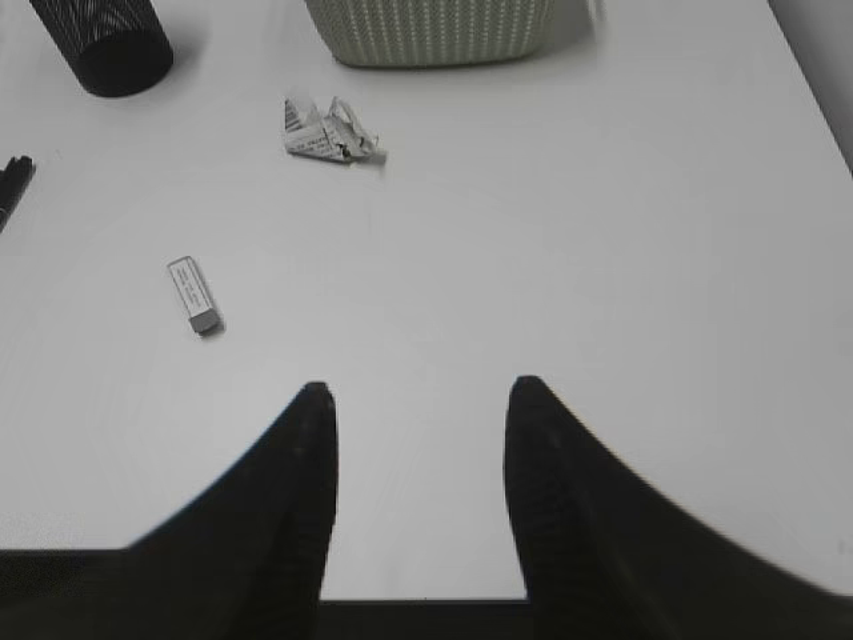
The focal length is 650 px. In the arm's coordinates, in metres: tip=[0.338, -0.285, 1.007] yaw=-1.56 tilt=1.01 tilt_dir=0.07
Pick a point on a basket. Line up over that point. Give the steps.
Basket: pixel (440, 34)
Going straight down, the gripper lands at: (465, 601)
Error right in the picture ≈ 0.003 m
Error up in the picture ≈ 0.357 m
Picture right, in the arm's axes = (cos(yaw), sin(yaw)) = (cos(-1.56), sin(-1.56)) = (0.011, -1.000)
Picture up, in the arm's axes = (-sin(yaw), cos(yaw)) = (1.000, 0.011)
Move = error right · picture right + error up · picture up = 0.003 · (0.011, -1.000) + 0.357 · (1.000, 0.011) = (0.357, 0.001) m
New position = tip + move = (0.338, -0.285) + (0.357, 0.001) = (0.695, -0.284) m
Length of the move = √(0.357² + 0.001²) = 0.357 m
Already lined up (within 0.02 m)? 0.357 ≥ 0.02, so no
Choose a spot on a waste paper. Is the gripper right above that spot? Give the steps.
Waste paper: pixel (329, 132)
Going straight down, the gripper lands at: (465, 601)
Error right in the picture ≈ -0.078 m
Error up in the picture ≈ 0.300 m
Picture right, in the arm's axes = (cos(yaw), sin(yaw)) = (cos(-1.56), sin(-1.56)) = (0.011, -1.000)
Picture up, in the arm's axes = (-sin(yaw), cos(yaw)) = (1.000, 0.011)
Move = error right · picture right + error up · picture up = -0.078 · (0.011, -1.000) + 0.300 · (1.000, 0.011) = (0.299, 0.081) m
New position = tip + move = (0.338, -0.285) + (0.299, 0.081) = (0.637, -0.204) m
Length of the move = √(0.299² + 0.081²) = 0.310 m
Lined up (within 0.02 m)? 0.310 ≥ 0.02, so no
